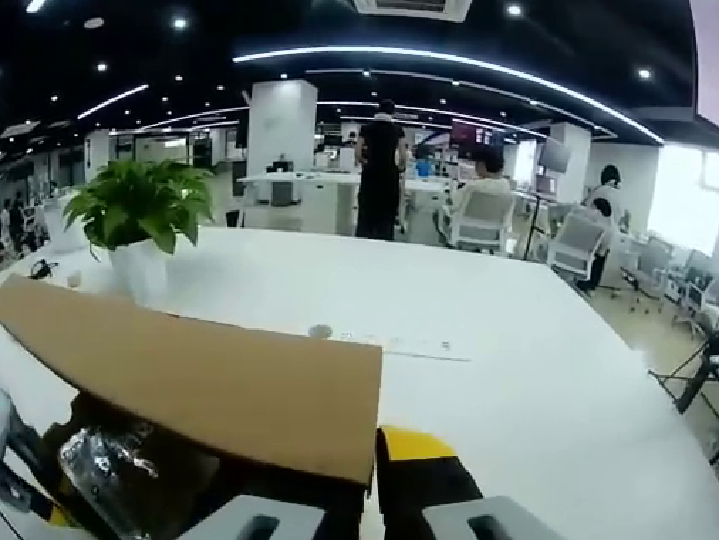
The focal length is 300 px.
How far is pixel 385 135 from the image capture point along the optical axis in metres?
2.487

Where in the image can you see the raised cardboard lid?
(203,384)

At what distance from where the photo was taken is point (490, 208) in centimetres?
218.6

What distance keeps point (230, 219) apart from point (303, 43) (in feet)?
8.474

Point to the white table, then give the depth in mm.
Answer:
[510,373], 413 mm

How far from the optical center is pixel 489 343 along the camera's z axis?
48.9 centimetres

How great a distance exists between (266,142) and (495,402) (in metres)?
5.688

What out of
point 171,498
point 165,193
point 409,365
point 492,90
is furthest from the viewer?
point 492,90

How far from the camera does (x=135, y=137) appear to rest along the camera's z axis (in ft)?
15.958

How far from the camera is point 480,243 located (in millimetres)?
2393

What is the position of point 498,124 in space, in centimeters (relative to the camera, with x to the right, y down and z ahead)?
(312.6, -338.8, 575.3)

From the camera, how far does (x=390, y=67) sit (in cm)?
425.3

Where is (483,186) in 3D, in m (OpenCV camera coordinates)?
(0.938, -0.644, 2.084)

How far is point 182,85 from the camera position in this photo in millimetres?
3926

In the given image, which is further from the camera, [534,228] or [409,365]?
[534,228]

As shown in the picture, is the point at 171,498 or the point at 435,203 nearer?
the point at 171,498

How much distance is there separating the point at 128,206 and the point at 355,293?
20.33 inches

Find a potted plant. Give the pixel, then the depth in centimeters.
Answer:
(142,222), 45.9 centimeters

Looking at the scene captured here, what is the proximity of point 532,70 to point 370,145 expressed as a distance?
2.824 metres

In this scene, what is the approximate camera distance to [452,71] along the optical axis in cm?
405.2
